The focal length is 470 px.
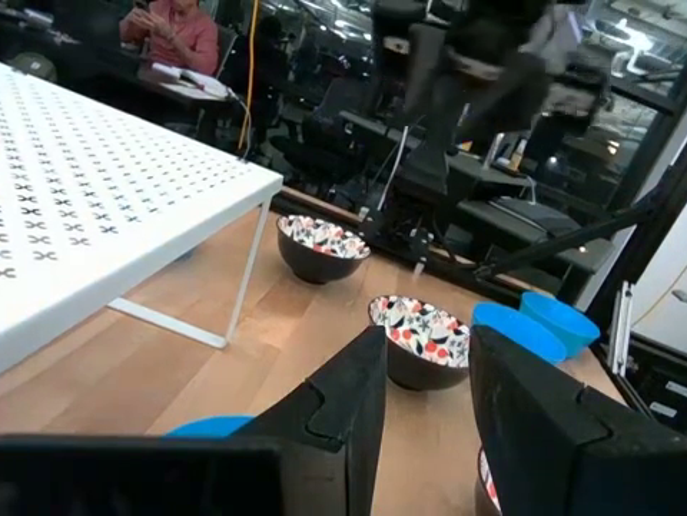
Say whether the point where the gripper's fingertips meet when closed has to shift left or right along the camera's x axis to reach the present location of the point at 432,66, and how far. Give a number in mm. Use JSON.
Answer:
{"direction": "right", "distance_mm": 49}

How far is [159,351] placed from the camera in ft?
1.21

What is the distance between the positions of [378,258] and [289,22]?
2.75m

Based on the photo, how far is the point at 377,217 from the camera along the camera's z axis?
2.531ft

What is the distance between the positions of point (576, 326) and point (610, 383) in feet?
0.30

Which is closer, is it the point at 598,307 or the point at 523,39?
the point at 523,39

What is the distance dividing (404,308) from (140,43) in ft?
7.77

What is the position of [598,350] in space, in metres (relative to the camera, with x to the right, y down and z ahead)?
(0.415, 0.150, 0.721)

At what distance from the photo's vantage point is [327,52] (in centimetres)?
303.5

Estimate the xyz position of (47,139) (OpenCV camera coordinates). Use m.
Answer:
(-0.151, -0.061, 0.248)

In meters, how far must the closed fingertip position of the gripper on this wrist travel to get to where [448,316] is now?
0.40

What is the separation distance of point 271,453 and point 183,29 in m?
2.70

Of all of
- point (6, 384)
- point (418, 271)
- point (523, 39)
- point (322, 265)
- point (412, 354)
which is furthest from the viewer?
point (418, 271)

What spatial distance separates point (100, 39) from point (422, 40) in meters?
2.40

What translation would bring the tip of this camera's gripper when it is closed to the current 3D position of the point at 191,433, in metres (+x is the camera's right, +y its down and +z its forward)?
(-0.098, 0.072, 0.140)

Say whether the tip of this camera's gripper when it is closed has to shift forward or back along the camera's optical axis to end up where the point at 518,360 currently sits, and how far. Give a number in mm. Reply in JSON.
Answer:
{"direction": "back", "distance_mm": 28}

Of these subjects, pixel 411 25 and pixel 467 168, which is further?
pixel 467 168

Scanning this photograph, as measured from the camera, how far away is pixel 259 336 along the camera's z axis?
17.12 inches

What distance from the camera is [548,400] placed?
0.07m

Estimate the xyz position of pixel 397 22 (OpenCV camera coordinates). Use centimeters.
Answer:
(4.2, -18.3, 35.9)

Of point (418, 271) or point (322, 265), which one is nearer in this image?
point (322, 265)

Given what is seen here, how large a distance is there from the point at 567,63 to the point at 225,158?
24.8cm

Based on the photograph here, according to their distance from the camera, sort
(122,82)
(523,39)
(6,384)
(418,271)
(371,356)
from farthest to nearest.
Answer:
(122,82), (418,271), (523,39), (6,384), (371,356)

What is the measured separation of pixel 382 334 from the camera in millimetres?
99

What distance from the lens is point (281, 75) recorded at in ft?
10.12

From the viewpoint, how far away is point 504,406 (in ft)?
0.25

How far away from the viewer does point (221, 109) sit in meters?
2.31
